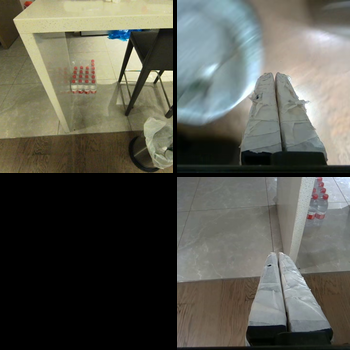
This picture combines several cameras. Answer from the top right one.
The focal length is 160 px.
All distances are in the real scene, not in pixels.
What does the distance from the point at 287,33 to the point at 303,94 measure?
233 millimetres

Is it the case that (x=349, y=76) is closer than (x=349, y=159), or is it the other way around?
(x=349, y=76)

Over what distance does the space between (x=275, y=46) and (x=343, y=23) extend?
23.5cm

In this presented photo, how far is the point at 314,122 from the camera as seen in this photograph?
646 mm

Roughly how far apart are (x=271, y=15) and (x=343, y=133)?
566 millimetres

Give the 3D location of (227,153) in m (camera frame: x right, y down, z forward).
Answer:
(-0.139, 0.257, 0.596)

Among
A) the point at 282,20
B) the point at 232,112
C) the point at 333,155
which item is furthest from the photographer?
the point at 333,155

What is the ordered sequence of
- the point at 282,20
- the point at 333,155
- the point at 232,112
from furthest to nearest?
the point at 333,155 > the point at 232,112 > the point at 282,20

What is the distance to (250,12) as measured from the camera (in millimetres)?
492

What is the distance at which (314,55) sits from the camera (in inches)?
21.51

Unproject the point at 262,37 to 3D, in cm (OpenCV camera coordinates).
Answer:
(-0.4, -16.6, 52.2)

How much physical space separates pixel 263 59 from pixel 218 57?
0.509 feet

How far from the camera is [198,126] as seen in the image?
25.03 inches

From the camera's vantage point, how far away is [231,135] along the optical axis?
2.166ft

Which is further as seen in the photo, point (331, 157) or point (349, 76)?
point (331, 157)

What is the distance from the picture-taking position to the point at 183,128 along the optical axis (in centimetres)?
63.3

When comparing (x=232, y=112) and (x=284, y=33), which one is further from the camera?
(x=232, y=112)

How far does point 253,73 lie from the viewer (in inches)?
22.07

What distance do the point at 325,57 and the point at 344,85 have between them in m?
0.14

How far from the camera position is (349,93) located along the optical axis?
604mm

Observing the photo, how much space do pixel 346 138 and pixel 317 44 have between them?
44.6cm

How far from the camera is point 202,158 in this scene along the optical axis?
1.811 feet

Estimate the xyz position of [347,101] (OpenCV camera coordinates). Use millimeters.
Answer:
(332, 61, 618)
